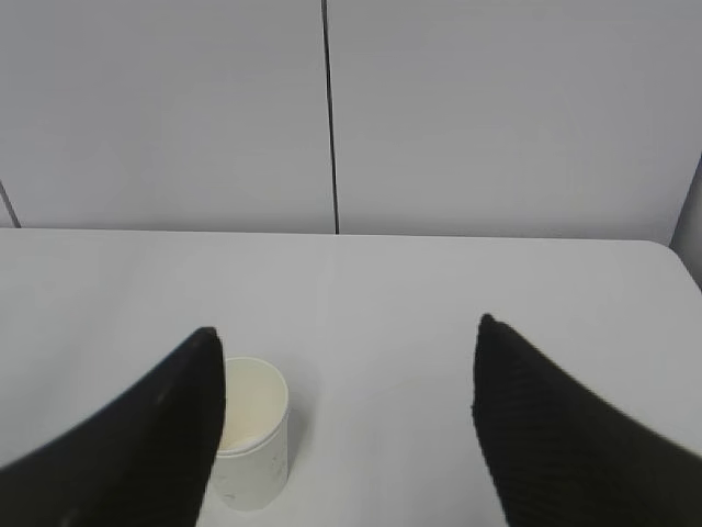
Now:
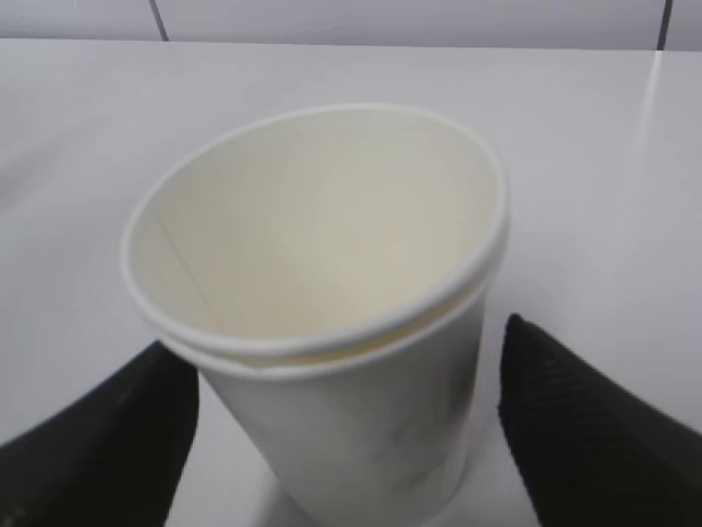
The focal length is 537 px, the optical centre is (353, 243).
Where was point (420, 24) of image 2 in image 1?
[213, 213]
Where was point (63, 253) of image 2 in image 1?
[33, 397]
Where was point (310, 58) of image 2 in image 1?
[145, 237]
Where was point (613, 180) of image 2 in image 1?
[315, 313]
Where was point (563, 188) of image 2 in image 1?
[295, 320]
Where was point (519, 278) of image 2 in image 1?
[279, 367]
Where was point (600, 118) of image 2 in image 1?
[310, 278]
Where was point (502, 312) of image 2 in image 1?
hidden
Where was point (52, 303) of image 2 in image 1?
[44, 425]
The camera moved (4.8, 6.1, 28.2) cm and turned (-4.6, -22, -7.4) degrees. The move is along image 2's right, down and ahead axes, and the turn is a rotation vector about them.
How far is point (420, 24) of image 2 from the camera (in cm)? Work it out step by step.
Same point in image 1: (213, 213)
Lens distortion: small
Corrected for the turn = (213, 213) rotated by (4.6, 22, 7.4) degrees = (430, 166)
Shift in y = 166 - 24 = 142 px
Pixels from centre = 166 - 243 = -77 px
Depth = (focal length * move down - pixels from centre * move ahead) / shift = (537 * 6.1 - (-77) * 28.2) / 142 = (3275.7 - (-2171.4)) / 142 = 5447.1 / 142 = 38.4 cm
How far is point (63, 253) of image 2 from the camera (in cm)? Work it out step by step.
Same point in image 1: (33, 397)
Lens distortion: small
Corrected for the turn = (33, 397) rotated by (4.6, 22, 7.4) degrees = (261, 310)
Shift in x = 261 - 63 = 198 px
Pixels from centre = 261 - 353 = -92 px
Depth = (focal length * move right - pixels from centre * move ahead) / shift = (537 * 4.8 - (-92) * 28.2) / 198 = (2577.6 - (-2594.4)) / 198 = 5172 / 198 = 26.1 cm
